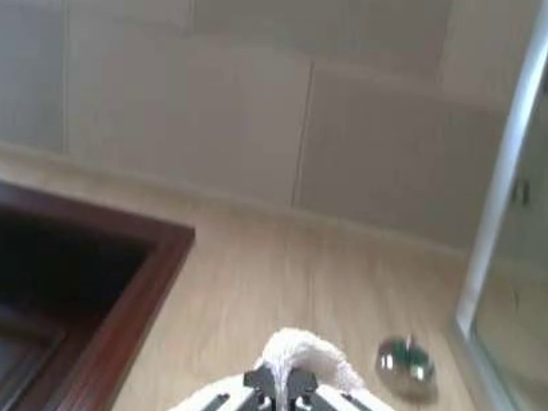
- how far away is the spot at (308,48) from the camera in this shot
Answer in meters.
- About 1.05 metres
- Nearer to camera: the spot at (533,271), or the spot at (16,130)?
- The spot at (533,271)
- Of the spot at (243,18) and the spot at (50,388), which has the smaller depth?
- The spot at (50,388)
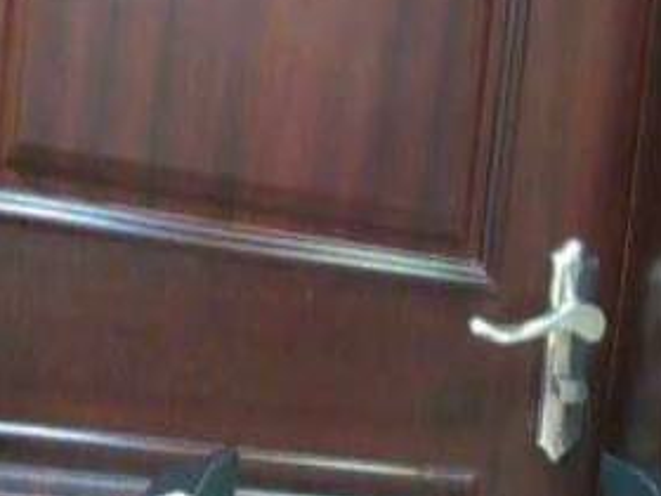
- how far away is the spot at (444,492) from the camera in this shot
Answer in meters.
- About 0.69 metres
